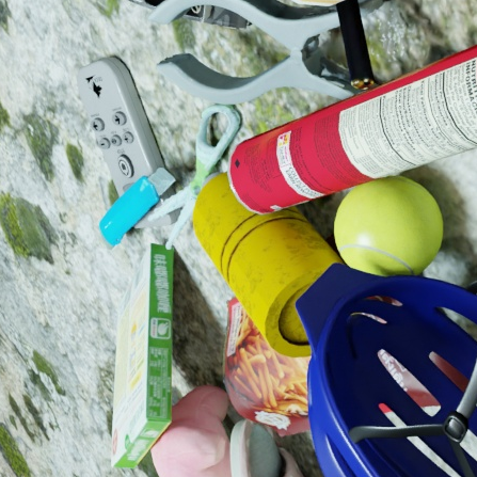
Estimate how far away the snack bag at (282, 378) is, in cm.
71.4
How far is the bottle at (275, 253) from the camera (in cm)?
66.7
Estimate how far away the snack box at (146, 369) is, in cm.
88.6
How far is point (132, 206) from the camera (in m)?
0.84
